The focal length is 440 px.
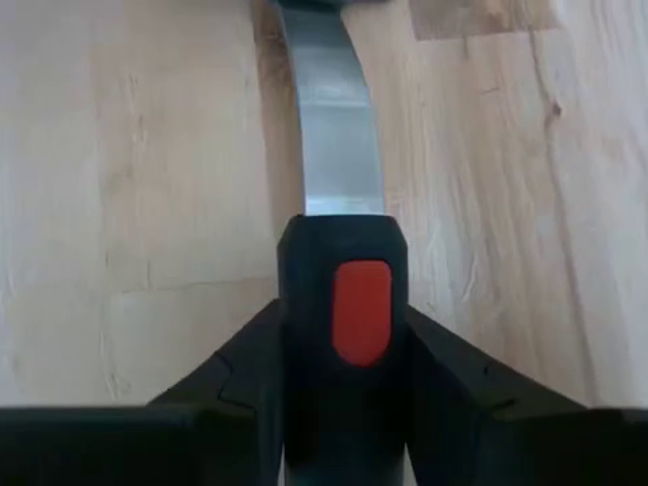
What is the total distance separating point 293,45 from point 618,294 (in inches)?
3.93

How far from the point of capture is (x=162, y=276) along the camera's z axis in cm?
10.3

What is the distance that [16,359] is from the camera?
9.8cm

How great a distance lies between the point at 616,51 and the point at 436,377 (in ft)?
0.338

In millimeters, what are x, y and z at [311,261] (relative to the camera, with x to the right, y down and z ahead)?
(-2, 3, 80)

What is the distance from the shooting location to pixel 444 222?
11.0 centimetres

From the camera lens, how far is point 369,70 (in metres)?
0.112

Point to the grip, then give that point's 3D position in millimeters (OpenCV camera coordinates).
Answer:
(340, 304), at (3, 11, 80)

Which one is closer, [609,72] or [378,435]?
[378,435]

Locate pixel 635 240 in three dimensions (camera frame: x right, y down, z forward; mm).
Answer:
(78, 0, 114)

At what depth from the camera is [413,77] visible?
0.112 meters

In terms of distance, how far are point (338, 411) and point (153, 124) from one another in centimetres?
7.9

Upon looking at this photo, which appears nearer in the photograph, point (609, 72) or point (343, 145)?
point (343, 145)

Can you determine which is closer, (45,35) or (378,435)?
(378,435)

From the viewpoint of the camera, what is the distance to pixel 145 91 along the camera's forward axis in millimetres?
106

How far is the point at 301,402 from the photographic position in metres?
0.082

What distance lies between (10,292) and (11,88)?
0.050 m

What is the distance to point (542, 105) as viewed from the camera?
4.52 inches
